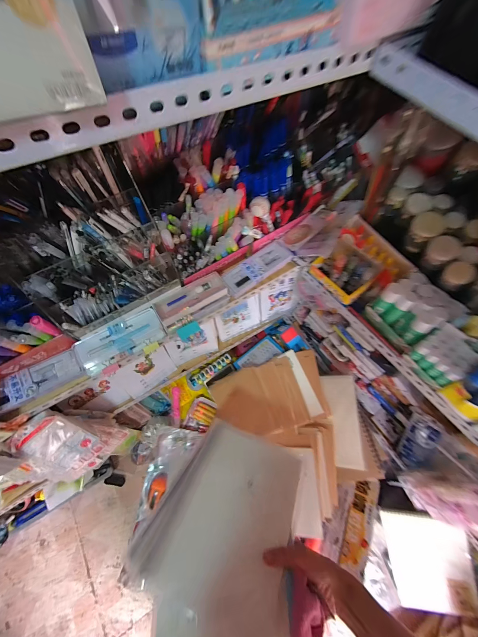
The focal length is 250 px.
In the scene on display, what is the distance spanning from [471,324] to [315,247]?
33.0 cm

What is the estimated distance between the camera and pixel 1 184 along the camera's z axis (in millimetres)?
364

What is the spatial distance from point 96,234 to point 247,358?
62.3 centimetres

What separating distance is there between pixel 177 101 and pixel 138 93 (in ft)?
0.122

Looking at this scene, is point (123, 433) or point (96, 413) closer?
point (96, 413)

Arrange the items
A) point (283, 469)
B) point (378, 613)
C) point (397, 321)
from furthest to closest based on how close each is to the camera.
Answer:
point (397, 321) → point (283, 469) → point (378, 613)

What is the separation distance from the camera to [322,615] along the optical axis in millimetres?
351

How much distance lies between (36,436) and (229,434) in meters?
0.405

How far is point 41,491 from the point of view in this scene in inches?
37.23

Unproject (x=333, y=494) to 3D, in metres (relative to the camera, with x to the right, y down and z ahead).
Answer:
(0.263, 0.491, 0.703)

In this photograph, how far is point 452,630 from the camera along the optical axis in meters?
0.628

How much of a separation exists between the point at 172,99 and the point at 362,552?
95.8cm

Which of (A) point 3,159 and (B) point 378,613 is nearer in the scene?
(A) point 3,159

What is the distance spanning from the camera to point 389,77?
0.302m

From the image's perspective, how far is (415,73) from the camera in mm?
282

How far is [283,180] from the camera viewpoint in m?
0.589

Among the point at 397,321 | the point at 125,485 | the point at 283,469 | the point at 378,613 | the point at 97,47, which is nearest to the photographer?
the point at 97,47

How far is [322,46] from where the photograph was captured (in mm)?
268

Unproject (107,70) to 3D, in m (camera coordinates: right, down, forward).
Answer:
(-0.107, -0.202, 0.205)

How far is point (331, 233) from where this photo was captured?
0.599 metres

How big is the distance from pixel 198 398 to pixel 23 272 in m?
0.618

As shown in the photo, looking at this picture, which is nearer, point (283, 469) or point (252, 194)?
point (283, 469)

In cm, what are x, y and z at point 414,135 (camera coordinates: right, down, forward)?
(26.2, -27.3, 37.6)
